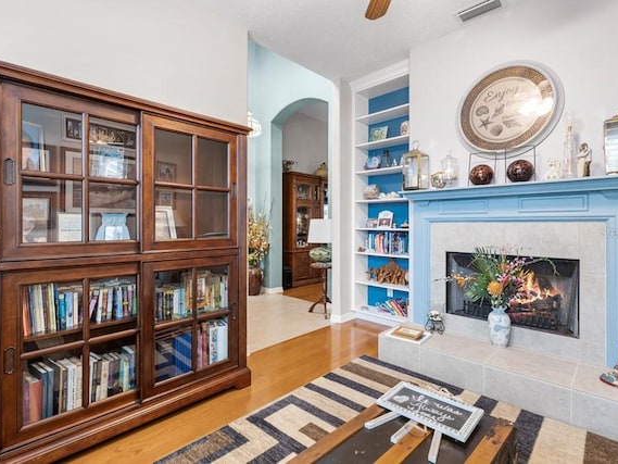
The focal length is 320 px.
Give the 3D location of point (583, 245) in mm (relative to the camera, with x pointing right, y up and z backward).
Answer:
(2085, -98, -2396)

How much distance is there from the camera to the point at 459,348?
2660 millimetres

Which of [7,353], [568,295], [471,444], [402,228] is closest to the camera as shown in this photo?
[471,444]

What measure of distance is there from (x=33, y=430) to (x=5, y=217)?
1.10m

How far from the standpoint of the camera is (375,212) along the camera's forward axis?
4.39m

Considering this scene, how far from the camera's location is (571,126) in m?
2.45

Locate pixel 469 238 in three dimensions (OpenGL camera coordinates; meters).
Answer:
(1.51, -0.06, -3.00)

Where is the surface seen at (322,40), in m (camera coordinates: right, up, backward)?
(0.14, 1.93, -3.26)

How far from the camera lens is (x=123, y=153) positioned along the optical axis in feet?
6.74

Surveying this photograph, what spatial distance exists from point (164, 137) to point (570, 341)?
3.34 meters

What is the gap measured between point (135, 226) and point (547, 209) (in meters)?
3.06

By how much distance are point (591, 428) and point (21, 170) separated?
138 inches

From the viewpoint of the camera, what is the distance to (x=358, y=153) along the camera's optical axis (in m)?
4.37

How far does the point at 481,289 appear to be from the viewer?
8.95 feet

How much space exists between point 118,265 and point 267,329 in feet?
7.37

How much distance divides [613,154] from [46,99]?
11.7 ft

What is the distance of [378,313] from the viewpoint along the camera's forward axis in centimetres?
413

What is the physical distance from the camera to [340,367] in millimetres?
2831

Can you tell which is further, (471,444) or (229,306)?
(229,306)

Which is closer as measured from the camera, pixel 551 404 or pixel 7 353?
pixel 7 353

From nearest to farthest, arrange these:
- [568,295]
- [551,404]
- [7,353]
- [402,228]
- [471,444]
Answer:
[471,444] → [7,353] → [551,404] → [568,295] → [402,228]

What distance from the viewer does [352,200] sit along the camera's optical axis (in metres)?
4.35

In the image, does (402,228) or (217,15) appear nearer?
(217,15)
